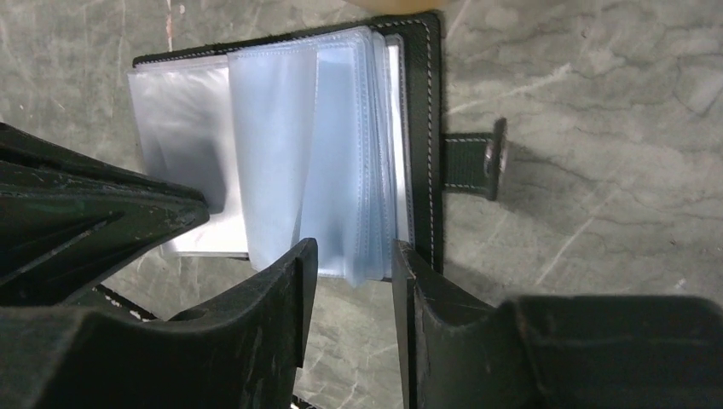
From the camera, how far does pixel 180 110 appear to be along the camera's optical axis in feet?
0.562

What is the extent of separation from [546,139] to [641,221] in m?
0.039

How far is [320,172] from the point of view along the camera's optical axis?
0.150 meters

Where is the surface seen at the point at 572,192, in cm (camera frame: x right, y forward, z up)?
(6.8, 12.3, 0.4)

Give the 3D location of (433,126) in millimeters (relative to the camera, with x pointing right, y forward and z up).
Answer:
(24, 136, 28)

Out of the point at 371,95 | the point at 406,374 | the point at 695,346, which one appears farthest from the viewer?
the point at 371,95

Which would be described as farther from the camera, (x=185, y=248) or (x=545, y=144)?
(x=185, y=248)

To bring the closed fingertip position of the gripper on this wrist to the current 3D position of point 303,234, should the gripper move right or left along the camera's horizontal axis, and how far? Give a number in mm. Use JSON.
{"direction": "left", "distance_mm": 22}

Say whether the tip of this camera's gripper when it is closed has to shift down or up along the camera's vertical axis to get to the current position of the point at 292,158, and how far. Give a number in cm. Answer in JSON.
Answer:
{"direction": "up", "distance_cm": 3.6}

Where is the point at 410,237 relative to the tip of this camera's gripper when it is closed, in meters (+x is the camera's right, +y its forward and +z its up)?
(0.023, 0.001, 0.005)

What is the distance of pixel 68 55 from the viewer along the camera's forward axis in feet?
0.712

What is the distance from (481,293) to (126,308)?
255 millimetres

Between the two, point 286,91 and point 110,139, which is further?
point 110,139

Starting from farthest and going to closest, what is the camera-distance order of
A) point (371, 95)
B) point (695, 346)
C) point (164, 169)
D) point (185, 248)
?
1. point (185, 248)
2. point (164, 169)
3. point (371, 95)
4. point (695, 346)

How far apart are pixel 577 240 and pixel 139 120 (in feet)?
0.639

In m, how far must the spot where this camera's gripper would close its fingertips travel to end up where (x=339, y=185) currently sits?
0.026

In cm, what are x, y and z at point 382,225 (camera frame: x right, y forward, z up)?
(0.6, 15.0, -0.9)

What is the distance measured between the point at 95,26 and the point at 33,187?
0.411 ft

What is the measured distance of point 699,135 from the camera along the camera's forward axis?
0.346 ft

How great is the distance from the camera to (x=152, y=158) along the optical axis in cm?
18.0

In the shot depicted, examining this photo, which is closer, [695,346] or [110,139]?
[695,346]

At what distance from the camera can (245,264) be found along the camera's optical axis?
0.662 feet

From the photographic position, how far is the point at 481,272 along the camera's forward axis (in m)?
0.144

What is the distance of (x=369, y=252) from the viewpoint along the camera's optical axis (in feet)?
0.506

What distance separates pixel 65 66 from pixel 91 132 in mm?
41

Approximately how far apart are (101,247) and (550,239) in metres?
0.180

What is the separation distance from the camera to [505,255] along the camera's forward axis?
13.9 centimetres
